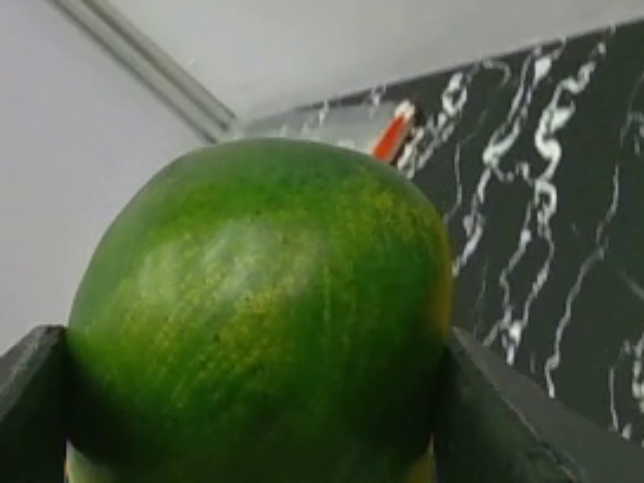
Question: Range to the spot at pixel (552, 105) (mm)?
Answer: 640 millimetres

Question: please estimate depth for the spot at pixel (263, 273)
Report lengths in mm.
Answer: 119 millimetres

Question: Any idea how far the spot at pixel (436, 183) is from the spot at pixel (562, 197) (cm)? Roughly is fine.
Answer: 11 centimetres

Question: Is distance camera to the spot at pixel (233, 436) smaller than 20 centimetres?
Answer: yes

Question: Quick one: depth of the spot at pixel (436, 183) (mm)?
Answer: 672 millimetres

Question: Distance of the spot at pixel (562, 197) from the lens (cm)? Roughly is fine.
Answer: 58 centimetres

